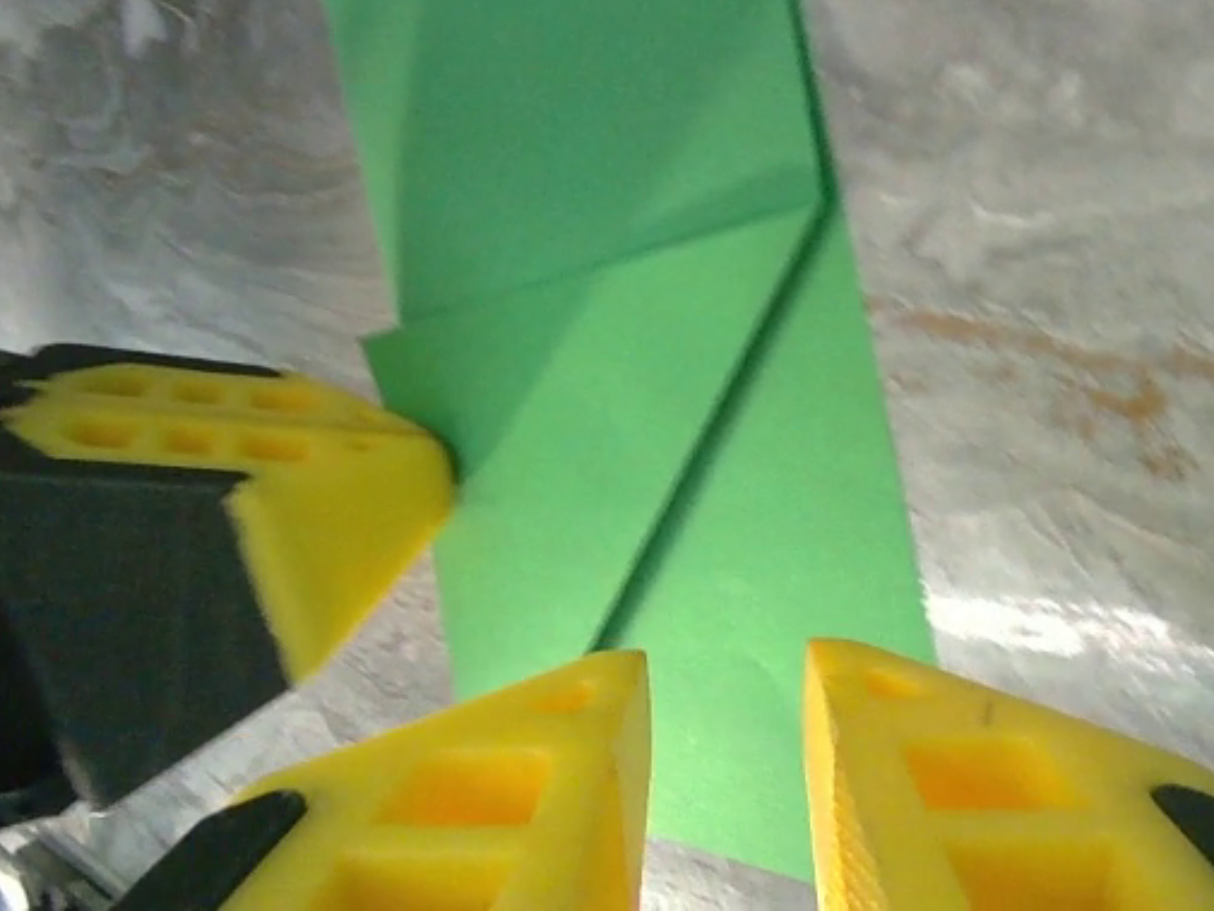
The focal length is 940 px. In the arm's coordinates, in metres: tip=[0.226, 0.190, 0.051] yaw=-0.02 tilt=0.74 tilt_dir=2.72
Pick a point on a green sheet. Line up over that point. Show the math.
Green sheet: at (631, 340)
Going straight down, the gripper lands at: (908, 567)
Gap right in the image: about -0.046 m
Gap up in the image: about 0.025 m
Image right, in the arm's axes = (cos(yaw), sin(yaw)) = (cos(-0.02), sin(-0.02)) = (1.000, -0.020)
Image up, in the arm's axes = (-sin(yaw), cos(yaw)) = (0.020, 1.000)
Move = gap right * image right + gap up * image up = -0.046 * (1.000, -0.020) + 0.025 * (0.020, 1.000) = (-0.045, 0.026) m
New position = tip + move = (0.226, 0.190) + (-0.045, 0.026) = (0.181, 0.216) m
Length of the move = sqrt((-0.045)^2 + 0.026^2) = 0.052 m
Lined up already (within 0.02 m)? 0.052 >= 0.02, so no
